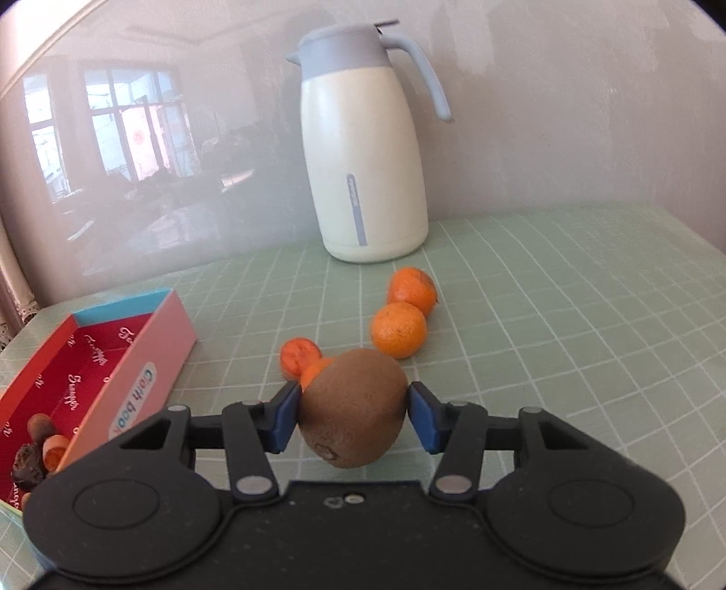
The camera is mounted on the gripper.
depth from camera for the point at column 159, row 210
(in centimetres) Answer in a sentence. Relative to the camera, the point at column 159, row 210 sits at a depth of 46.5 cm.
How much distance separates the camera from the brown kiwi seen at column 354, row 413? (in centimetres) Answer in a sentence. Relative to the camera, the brown kiwi seen at column 354, row 413 sits at a depth of 11.4 cm.
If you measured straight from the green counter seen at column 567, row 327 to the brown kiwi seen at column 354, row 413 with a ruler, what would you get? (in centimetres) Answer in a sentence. Taking depth into account, the green counter seen at column 567, row 327 and the brown kiwi seen at column 354, row 413 are 19.9 cm apart.
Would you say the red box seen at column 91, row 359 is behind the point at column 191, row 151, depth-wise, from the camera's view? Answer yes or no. No
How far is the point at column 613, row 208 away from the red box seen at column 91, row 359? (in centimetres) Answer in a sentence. The point at column 613, row 208 and the red box seen at column 91, row 359 sit about 75.5 cm from each other.
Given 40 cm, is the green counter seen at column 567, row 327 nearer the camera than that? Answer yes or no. Yes
